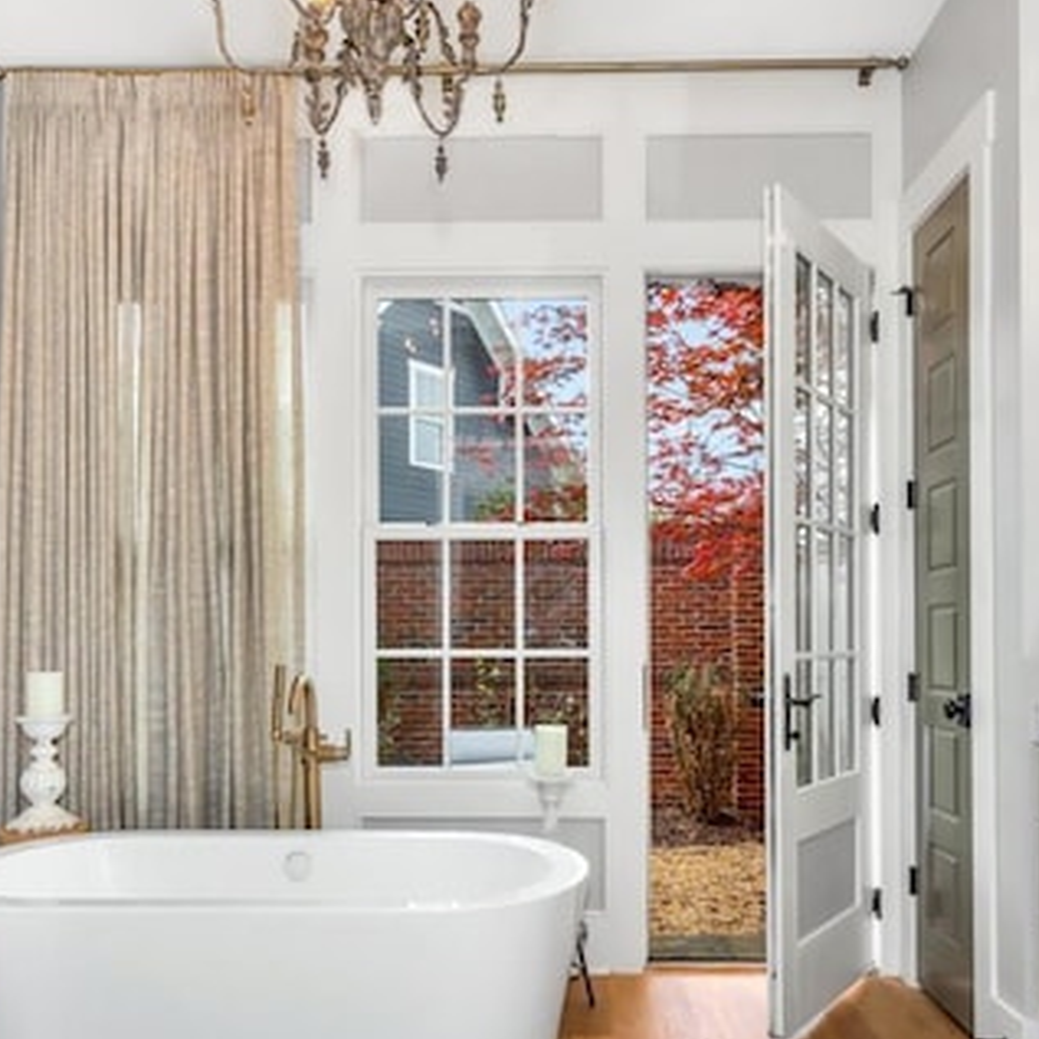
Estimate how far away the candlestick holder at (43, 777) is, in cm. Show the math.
Edge pixels: (41, 717), (41, 837)
Physical size ≈ 34.2 cm
Size in the image = 837 − 717 = 120 px
Focal length ≈ 1070 px
Distance = focal length × physical size ÷ size in the image = 1070 × 34.2 ÷ 120 = 304.9 cm
